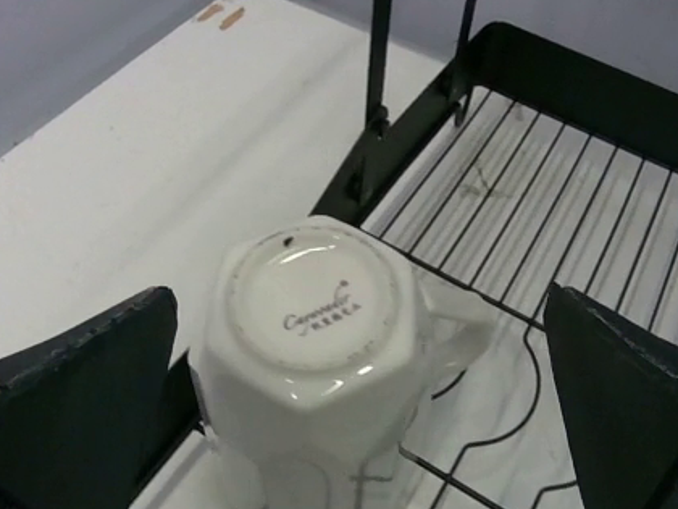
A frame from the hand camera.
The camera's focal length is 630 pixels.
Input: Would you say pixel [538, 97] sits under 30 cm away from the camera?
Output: no
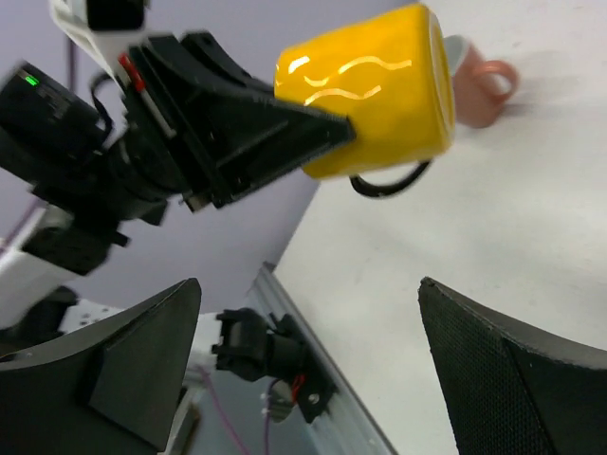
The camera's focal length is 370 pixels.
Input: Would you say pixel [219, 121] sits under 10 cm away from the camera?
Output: no
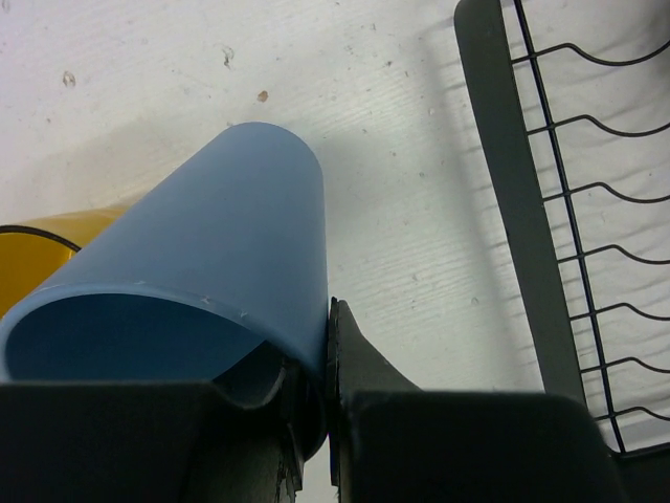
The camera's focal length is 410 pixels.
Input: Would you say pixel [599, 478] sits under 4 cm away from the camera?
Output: yes
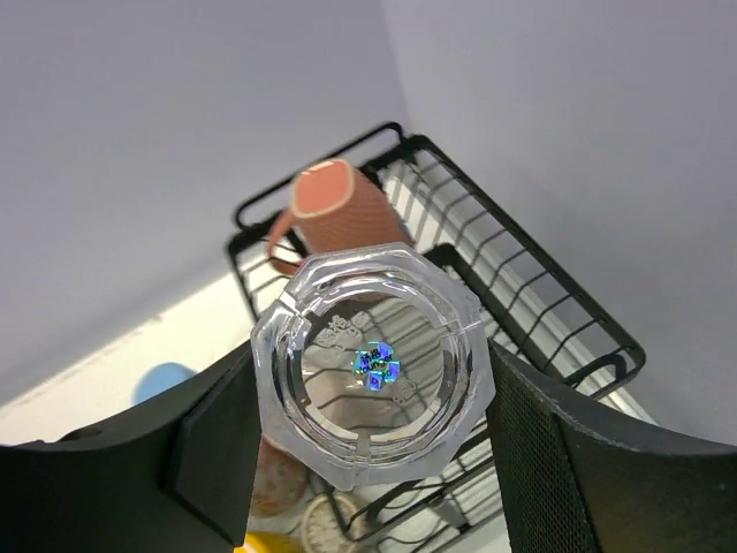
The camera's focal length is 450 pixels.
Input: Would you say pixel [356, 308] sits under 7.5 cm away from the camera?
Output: no
